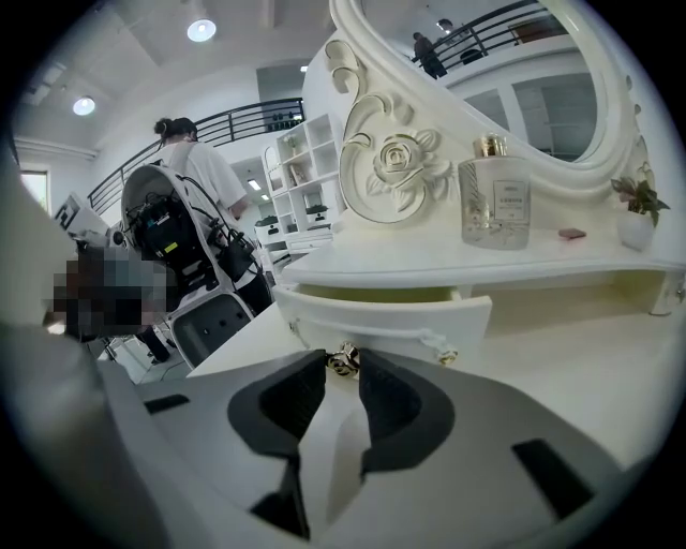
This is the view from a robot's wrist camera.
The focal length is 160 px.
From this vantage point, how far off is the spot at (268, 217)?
241.9 cm
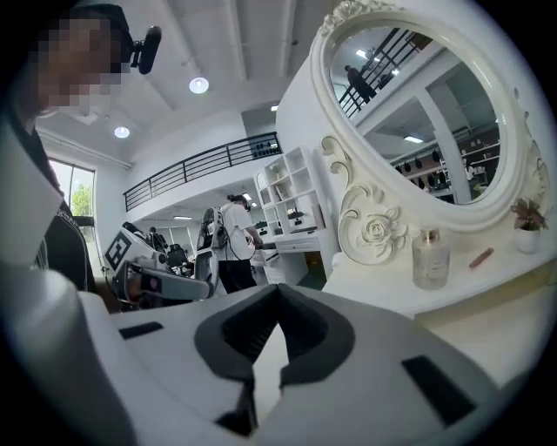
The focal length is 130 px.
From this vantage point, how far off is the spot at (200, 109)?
330.7 cm
